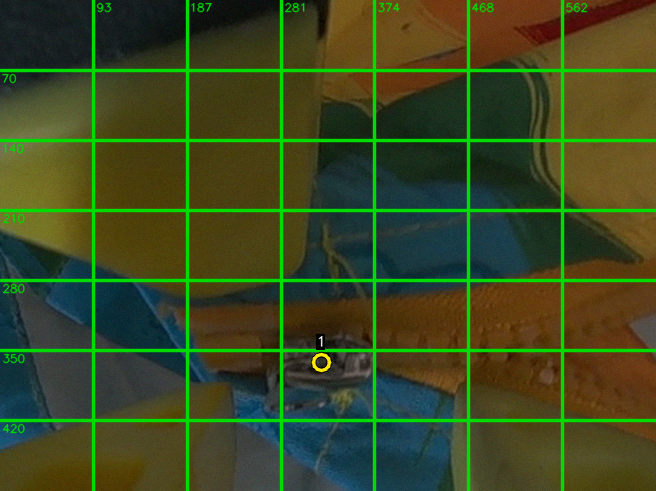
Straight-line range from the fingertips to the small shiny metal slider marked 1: 0.3 inches.
